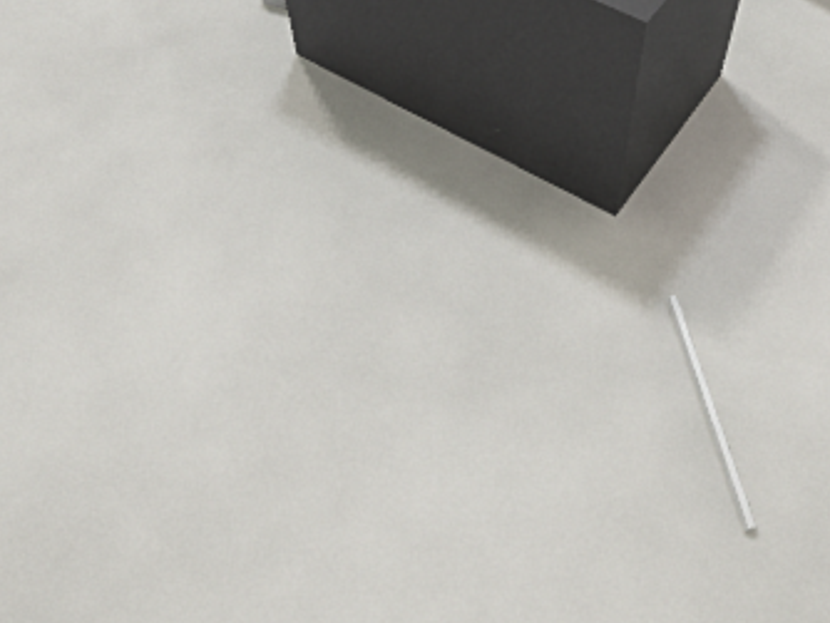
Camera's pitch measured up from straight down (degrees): 32°
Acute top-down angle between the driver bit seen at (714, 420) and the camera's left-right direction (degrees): 82°
